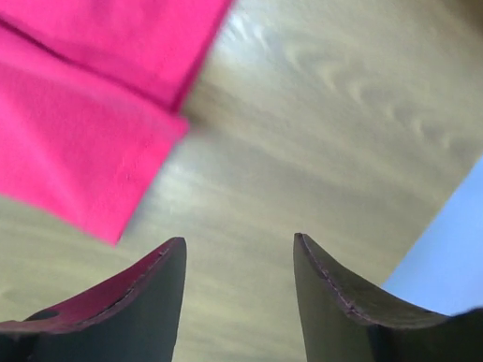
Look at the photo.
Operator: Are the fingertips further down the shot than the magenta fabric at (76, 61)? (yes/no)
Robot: Yes.
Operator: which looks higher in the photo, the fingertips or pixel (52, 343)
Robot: The fingertips.
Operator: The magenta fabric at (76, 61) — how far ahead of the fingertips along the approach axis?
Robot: 9.1 cm.
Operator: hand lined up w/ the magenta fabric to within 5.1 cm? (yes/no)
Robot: No.
